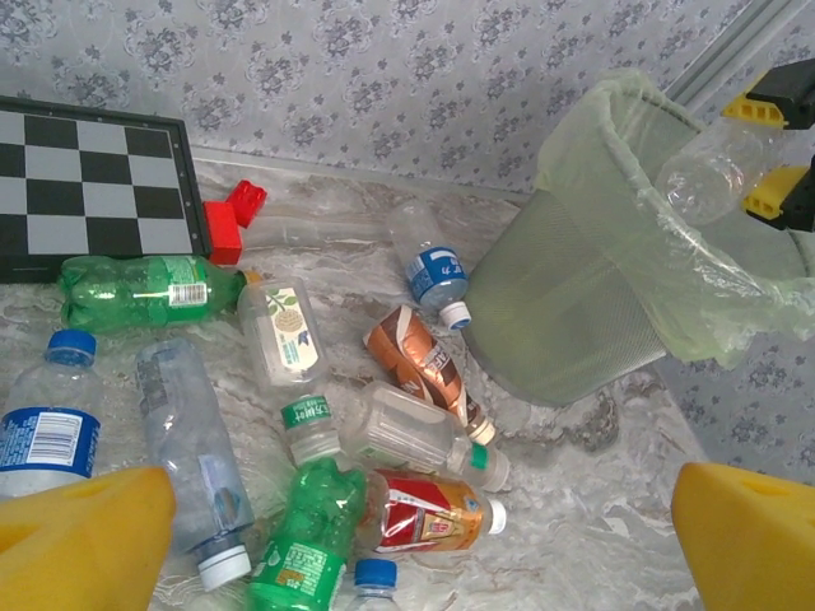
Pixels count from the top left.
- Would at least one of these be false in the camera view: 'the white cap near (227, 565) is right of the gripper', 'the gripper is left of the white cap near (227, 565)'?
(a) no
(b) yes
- (b)
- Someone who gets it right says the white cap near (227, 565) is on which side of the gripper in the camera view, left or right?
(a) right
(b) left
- (b)
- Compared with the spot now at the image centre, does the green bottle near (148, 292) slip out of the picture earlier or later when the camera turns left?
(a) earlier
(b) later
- (b)
